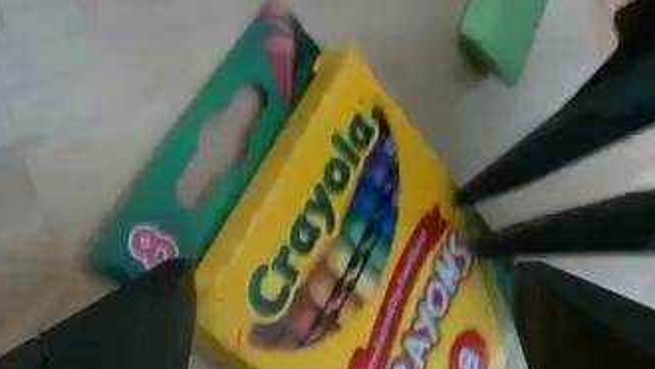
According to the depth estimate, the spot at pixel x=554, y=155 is 163 millimetres from the camera.
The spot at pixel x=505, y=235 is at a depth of 177 millimetres.
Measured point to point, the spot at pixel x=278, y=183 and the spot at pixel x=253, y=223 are 10 millimetres apart.
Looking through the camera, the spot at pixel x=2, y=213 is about 102 millimetres away.
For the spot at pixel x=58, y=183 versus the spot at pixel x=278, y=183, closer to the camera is the spot at pixel x=58, y=183.
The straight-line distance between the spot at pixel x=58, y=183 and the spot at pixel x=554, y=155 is 116 millimetres.
